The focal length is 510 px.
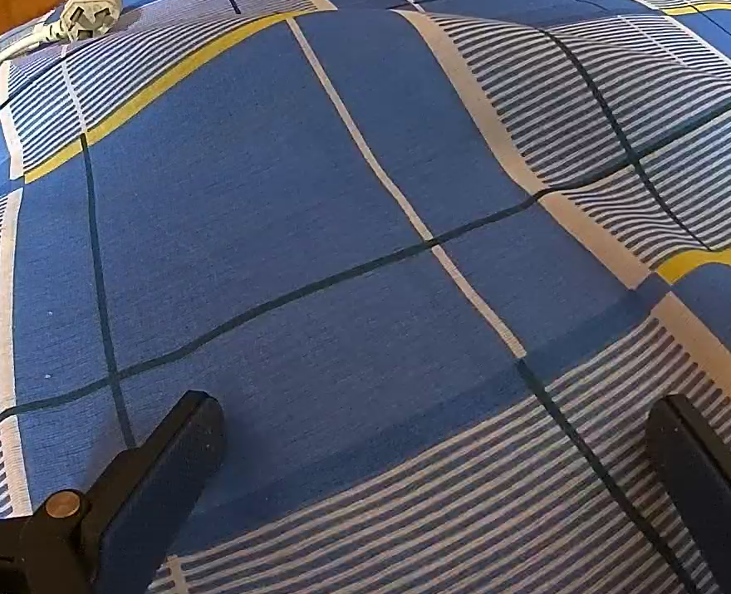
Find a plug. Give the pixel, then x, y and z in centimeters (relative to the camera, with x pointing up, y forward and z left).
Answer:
(90, 16), at (14.9, 22.5, 16.1)

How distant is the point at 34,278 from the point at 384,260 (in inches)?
4.58

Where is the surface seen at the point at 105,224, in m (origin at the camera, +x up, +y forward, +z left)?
(0.022, 0.156, 0.088)

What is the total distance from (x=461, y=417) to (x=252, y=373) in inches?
1.99

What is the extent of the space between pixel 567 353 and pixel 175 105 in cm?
15.6

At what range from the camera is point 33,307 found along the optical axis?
0.452 ft

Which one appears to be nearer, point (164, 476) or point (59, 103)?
point (164, 476)

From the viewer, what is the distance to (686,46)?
7.78 inches

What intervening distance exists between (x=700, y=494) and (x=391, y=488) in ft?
0.205

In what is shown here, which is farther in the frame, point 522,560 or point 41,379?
point 41,379

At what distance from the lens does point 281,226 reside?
0.484 ft

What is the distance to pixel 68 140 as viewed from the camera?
180mm

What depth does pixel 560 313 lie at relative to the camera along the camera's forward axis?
122mm

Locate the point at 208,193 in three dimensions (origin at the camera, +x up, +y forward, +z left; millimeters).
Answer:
(32, 157, 51)

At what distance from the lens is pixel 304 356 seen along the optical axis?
12.4cm

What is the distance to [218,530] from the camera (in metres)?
0.101

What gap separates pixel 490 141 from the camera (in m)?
0.158

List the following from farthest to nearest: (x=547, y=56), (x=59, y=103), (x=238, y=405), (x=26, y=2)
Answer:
1. (x=26, y=2)
2. (x=59, y=103)
3. (x=547, y=56)
4. (x=238, y=405)
